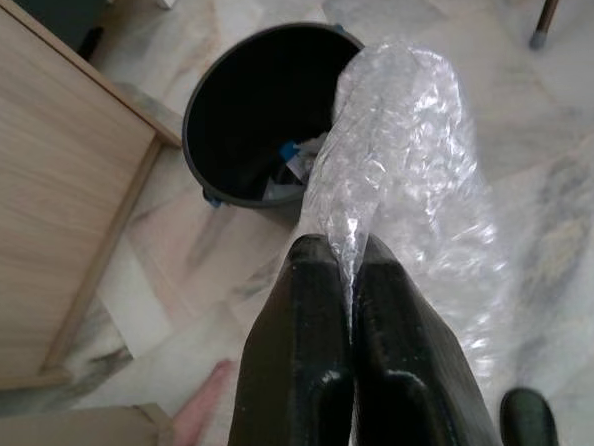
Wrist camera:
depth of the spot at 220,81: 62.3 cm
farthest of the spot at 515,54 and the spot at 340,8: the spot at 340,8
est. distance the spot at 220,81 to the spot at 411,228: 57.3 cm
